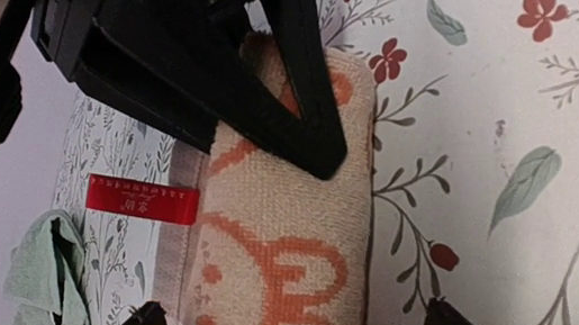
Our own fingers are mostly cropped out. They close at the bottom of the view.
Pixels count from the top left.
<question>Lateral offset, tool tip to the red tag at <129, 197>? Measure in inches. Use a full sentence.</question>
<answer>To be in line with the red tag at <129, 197>, the fingertips should slide 2.6 in left.</answer>
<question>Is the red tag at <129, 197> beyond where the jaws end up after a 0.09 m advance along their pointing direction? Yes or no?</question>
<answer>No</answer>
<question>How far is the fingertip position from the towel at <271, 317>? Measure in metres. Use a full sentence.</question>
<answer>The Euclidean distance from the gripper fingertips to the towel at <271, 317> is 0.008 m.</answer>
